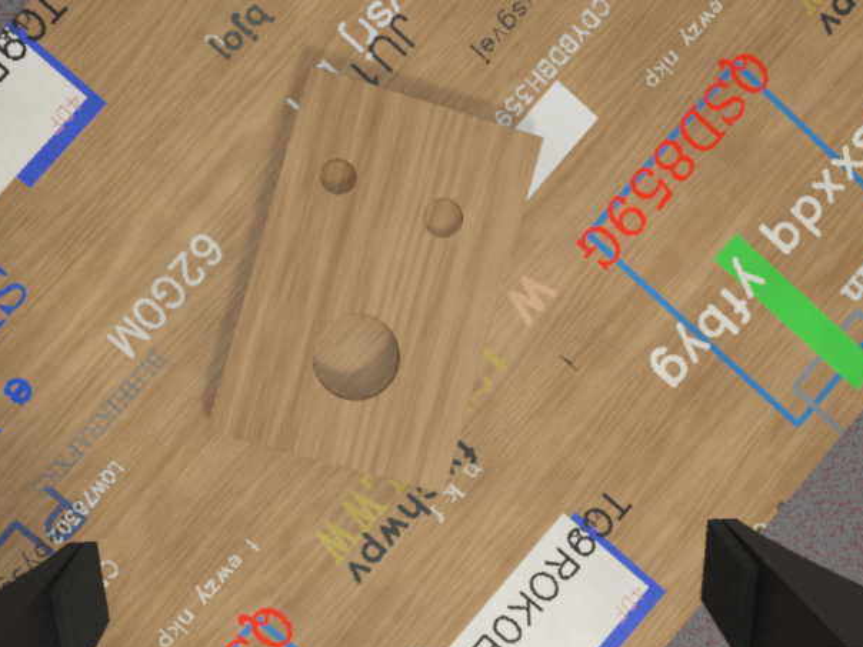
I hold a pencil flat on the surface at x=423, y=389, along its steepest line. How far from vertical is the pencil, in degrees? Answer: about 90°
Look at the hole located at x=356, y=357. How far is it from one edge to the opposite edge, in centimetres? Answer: about 4.2 cm
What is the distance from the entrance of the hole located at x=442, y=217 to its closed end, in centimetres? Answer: about 0.5 cm
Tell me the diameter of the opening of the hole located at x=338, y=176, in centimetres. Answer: about 1.7 cm
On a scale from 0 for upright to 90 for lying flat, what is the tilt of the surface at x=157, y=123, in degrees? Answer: about 90°
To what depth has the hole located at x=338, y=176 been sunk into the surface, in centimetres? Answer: about 0.6 cm
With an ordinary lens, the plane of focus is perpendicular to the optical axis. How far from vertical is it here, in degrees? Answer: about 83°
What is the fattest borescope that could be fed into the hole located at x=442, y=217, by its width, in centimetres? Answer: about 1.9 cm
